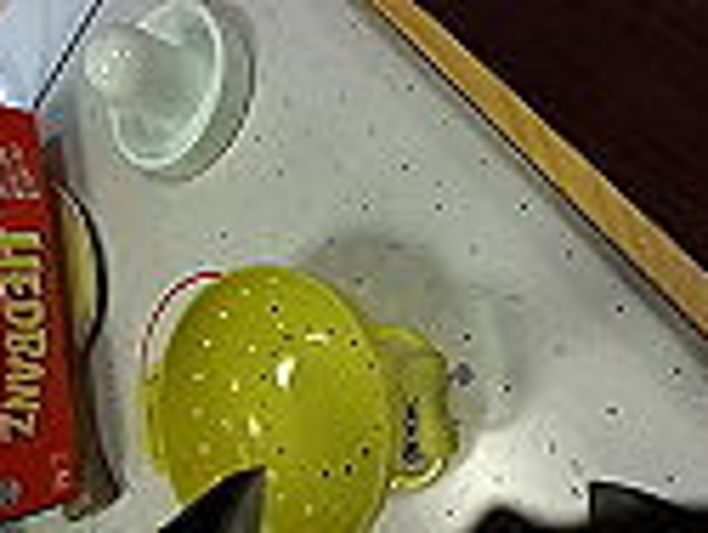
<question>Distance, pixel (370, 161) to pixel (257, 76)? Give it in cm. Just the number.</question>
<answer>9.5</answer>
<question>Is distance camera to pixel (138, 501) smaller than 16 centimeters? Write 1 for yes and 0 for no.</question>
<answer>0</answer>
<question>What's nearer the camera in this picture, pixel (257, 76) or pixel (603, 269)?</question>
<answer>pixel (603, 269)</answer>
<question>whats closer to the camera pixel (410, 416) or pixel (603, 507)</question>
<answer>pixel (603, 507)</answer>
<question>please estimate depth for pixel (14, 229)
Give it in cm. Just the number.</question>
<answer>33.5</answer>
